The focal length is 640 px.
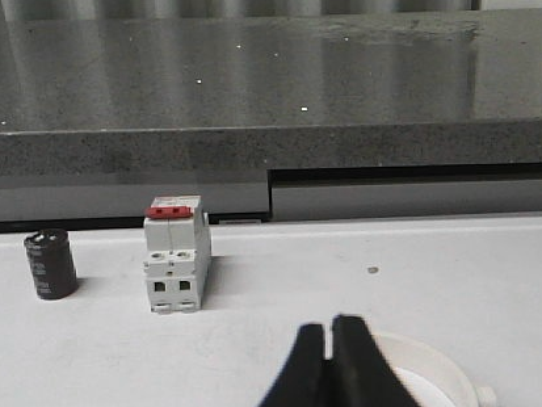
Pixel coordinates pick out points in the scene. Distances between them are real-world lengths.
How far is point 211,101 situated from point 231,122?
0.070 meters

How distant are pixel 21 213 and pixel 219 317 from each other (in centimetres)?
24.1

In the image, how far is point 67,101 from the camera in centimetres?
64.1

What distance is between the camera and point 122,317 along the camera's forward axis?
0.476 metres

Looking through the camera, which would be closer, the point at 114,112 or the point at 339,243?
the point at 339,243

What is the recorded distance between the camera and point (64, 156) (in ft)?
1.854

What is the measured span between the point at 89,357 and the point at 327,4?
2.417ft

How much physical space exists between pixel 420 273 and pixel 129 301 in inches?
8.79

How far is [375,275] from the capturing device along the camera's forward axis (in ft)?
1.651

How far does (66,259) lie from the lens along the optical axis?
498 mm

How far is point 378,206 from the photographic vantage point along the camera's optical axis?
1.935 ft

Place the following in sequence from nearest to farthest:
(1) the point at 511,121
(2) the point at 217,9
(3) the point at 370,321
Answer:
(3) the point at 370,321
(1) the point at 511,121
(2) the point at 217,9

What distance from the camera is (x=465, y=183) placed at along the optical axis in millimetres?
579

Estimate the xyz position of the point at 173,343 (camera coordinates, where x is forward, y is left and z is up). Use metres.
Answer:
(0.444, 0.065, -0.094)

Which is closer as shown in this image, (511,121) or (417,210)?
(511,121)

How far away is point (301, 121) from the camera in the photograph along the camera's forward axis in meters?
0.555

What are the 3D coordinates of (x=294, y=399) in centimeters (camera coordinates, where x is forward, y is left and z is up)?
(8.6, -0.3, -2.6)

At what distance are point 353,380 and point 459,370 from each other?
305 mm

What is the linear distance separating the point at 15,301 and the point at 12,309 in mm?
10

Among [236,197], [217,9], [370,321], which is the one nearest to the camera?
[370,321]

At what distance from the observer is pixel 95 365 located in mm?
429

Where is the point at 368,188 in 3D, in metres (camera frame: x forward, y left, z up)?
(0.582, -0.088, 0.014)

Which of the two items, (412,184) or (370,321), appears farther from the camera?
(412,184)
